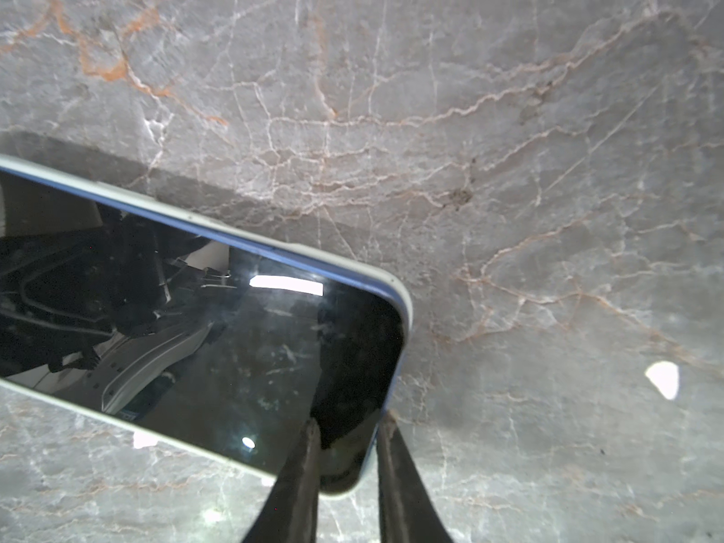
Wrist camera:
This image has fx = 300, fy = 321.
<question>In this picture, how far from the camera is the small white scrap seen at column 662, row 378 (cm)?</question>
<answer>Looks like 10.1 centimetres.</answer>
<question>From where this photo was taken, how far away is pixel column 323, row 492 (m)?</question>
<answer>The depth is 0.106 metres.</answer>
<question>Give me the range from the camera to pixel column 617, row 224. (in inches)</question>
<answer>Close to 3.7 inches.</answer>
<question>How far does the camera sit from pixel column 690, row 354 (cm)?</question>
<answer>It's about 9.9 centimetres away.</answer>
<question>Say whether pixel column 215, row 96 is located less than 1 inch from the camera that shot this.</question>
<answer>no</answer>
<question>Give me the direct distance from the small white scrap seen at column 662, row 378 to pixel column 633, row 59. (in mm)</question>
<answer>Around 89 millimetres.</answer>
